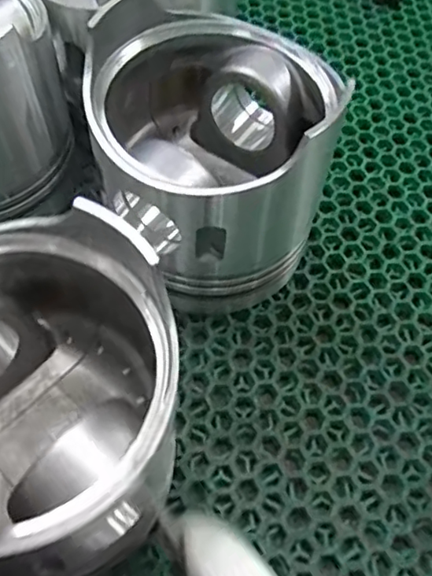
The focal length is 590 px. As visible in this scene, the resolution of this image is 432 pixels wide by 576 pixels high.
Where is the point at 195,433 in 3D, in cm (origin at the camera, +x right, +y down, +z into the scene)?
(-0.9, 6.4, 26.1)

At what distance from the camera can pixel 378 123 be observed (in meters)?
0.364

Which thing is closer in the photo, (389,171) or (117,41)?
(117,41)

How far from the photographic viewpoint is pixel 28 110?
0.252 meters

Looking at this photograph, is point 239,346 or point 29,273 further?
point 239,346

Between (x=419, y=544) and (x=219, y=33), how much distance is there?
23.4 centimetres

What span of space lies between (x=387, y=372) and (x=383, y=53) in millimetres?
233

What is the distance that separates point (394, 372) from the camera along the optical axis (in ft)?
0.915

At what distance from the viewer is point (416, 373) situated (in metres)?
0.279

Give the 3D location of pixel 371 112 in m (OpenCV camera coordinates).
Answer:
(0.098, -0.111, 0.369)

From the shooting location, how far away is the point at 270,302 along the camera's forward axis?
294 millimetres

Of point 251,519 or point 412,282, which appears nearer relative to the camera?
point 251,519

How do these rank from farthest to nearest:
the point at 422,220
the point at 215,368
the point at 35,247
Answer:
1. the point at 422,220
2. the point at 215,368
3. the point at 35,247

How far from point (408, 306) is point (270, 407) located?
90 millimetres

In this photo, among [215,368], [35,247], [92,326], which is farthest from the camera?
[215,368]

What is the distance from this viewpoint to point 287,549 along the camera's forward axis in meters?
0.239

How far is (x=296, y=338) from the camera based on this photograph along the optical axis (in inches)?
11.26

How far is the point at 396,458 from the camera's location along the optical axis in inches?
10.17

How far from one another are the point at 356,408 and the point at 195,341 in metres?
0.081

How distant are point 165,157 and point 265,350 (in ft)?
0.343

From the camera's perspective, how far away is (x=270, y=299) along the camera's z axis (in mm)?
295

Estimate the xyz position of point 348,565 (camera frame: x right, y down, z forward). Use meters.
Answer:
(0.053, 0.111, 0.236)

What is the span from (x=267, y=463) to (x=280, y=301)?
0.080m
